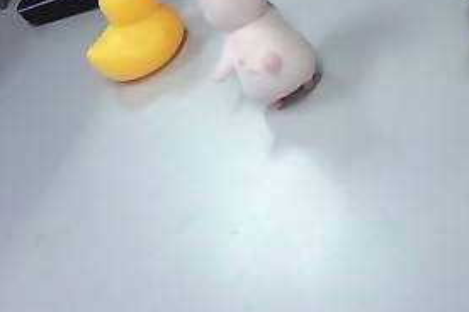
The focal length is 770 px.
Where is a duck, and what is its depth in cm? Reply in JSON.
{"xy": [133, 26], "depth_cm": 37.6}
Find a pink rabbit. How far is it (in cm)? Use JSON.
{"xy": [254, 46], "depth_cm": 30.7}
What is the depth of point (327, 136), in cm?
29.8
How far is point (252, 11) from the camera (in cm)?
30.7
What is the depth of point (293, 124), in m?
0.31
